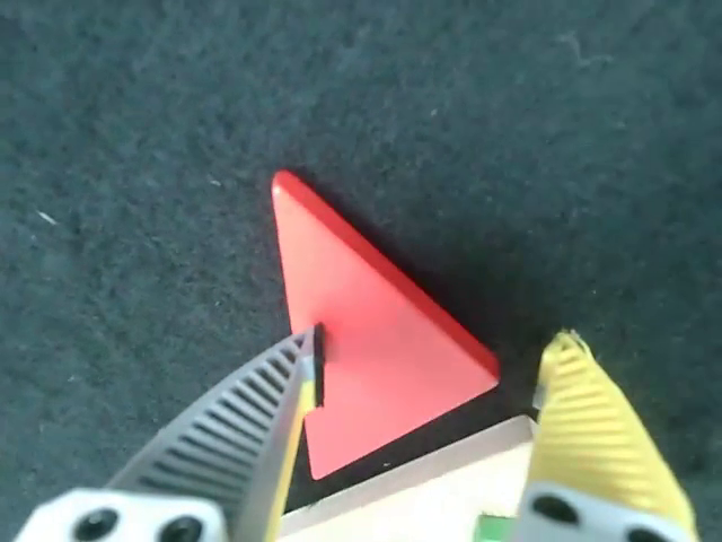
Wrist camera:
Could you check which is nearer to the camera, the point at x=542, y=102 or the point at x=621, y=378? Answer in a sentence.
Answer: The point at x=542, y=102 sits closer.
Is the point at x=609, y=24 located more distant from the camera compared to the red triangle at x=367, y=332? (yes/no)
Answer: no
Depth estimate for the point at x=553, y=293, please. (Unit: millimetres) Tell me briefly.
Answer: About 112 mm.
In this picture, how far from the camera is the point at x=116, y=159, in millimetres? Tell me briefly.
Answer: Approximately 107 mm.
